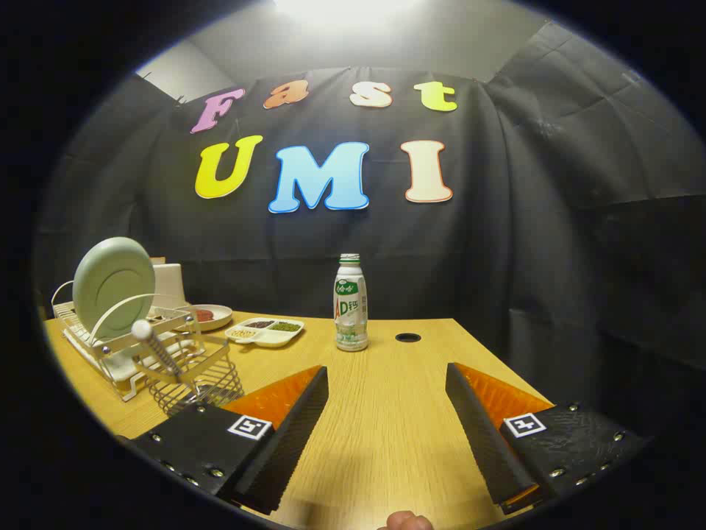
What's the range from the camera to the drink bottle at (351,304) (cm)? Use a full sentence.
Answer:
From the lens, the drink bottle at (351,304) is about 41.8 centimeters away.
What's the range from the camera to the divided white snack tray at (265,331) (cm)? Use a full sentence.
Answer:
From the lens, the divided white snack tray at (265,331) is about 48.0 centimeters away.
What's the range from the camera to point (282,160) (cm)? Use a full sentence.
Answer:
From the lens, point (282,160) is about 80.4 centimeters away.
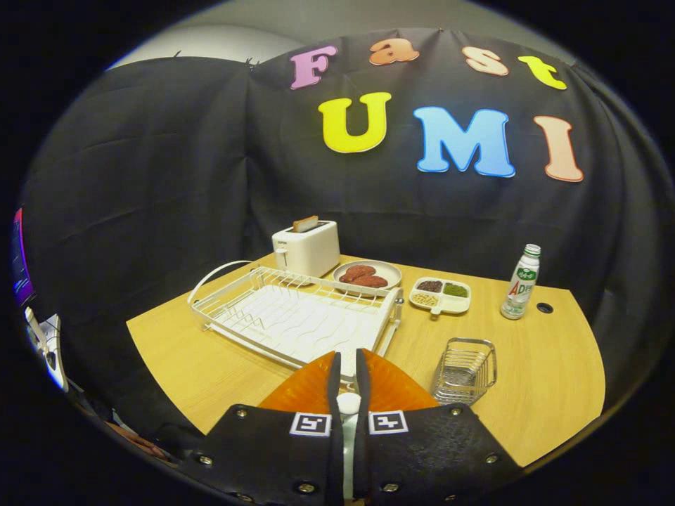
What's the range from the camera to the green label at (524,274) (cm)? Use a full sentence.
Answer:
From the lens, the green label at (524,274) is about 37.2 centimeters away.
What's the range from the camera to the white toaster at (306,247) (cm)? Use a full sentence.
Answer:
From the lens, the white toaster at (306,247) is about 62.9 centimeters away.
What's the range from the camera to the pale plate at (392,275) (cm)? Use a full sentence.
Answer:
From the lens, the pale plate at (392,275) is about 67.9 centimeters away.
